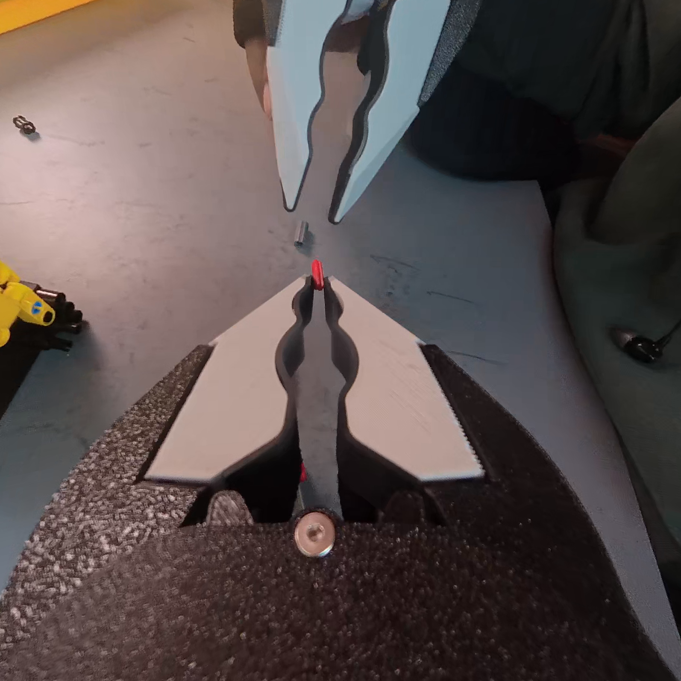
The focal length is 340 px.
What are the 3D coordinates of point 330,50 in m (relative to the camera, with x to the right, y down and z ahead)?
(-0.010, -0.263, 0.292)

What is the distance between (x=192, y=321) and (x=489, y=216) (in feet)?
0.712

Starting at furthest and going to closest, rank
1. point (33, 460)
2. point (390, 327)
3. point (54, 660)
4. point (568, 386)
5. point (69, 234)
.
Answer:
point (568, 386) → point (69, 234) → point (33, 460) → point (390, 327) → point (54, 660)

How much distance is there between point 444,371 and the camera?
0.090 metres

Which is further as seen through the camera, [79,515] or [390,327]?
[390,327]

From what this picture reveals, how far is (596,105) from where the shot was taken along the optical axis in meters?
0.281

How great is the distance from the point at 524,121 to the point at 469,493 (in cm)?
31.9

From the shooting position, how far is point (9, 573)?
12.2 cm

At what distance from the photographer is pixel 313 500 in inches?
6.11

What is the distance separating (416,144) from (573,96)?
14.8 centimetres

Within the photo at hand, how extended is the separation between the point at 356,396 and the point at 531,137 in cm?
29.4

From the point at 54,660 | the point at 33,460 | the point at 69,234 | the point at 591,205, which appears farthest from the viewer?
the point at 591,205

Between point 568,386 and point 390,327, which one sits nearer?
point 390,327

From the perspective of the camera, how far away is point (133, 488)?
0.062m

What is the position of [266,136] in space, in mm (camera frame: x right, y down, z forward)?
(-54, -147, 233)

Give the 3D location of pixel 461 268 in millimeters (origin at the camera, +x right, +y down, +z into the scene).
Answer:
(78, -48, 227)

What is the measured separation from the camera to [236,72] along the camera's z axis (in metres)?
0.252

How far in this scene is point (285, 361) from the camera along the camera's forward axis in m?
0.095

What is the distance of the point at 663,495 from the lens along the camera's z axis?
0.567 ft

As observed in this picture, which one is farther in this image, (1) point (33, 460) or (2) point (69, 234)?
(2) point (69, 234)

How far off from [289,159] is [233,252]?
6.5 centimetres

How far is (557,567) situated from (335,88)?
329mm

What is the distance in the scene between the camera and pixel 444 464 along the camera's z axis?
0.227 feet
